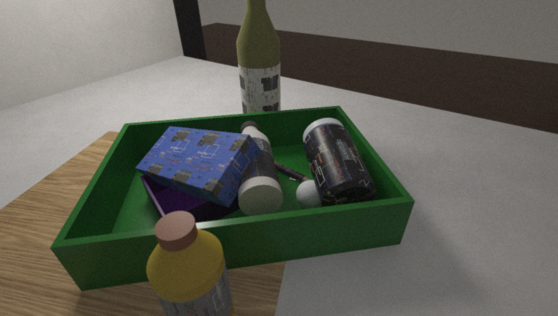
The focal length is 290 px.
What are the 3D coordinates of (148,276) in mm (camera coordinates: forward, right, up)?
(231, -105, -95)

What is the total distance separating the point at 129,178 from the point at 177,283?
0.987 ft

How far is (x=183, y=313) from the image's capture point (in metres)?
0.237

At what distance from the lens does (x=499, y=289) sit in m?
0.318

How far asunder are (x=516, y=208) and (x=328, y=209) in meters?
0.312

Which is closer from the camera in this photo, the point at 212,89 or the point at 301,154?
the point at 301,154

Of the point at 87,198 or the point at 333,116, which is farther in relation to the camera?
the point at 333,116

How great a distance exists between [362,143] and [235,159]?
7.88 inches

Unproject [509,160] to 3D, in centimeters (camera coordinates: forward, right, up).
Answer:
(51.6, 41.3, -0.5)

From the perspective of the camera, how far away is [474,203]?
43.0 cm

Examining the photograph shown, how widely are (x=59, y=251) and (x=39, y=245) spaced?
13.5cm

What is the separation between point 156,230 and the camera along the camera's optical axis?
218mm

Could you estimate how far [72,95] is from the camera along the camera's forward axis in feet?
2.631

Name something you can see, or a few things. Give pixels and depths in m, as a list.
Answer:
- marker (290,172): 0.470 m
- box (200,162): 0.360 m
- bottle (189,269): 0.222 m
- ball (308,195): 0.390 m

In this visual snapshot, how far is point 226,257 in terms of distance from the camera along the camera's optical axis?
0.328m

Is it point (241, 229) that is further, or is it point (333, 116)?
point (333, 116)

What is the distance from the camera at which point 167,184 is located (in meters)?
0.407

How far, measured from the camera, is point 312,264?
34.8 centimetres
